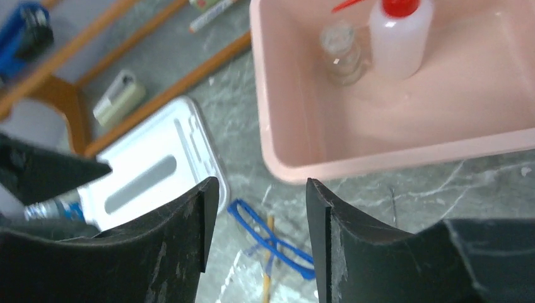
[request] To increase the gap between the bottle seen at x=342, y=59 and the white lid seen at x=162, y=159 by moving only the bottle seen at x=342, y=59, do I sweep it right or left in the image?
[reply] right
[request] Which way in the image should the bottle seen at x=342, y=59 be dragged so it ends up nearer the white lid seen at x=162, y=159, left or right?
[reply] left
